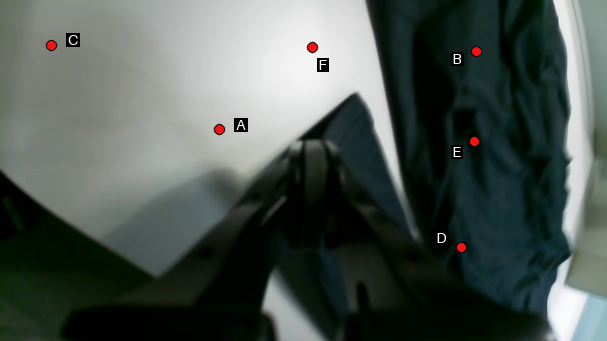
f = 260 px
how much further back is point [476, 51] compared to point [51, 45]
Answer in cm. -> 15.6 centimeters
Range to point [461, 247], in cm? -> 26.2 centimeters
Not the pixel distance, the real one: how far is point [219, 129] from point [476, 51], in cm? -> 25.7 centimeters
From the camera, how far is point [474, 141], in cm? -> 26.3 centimeters
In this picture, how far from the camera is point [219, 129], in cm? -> 12.6 centimeters
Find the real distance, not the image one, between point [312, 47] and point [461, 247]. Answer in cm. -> 24.2 centimeters
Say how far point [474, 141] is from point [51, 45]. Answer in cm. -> 31.4 centimeters
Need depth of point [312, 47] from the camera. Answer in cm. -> 15.0 centimeters
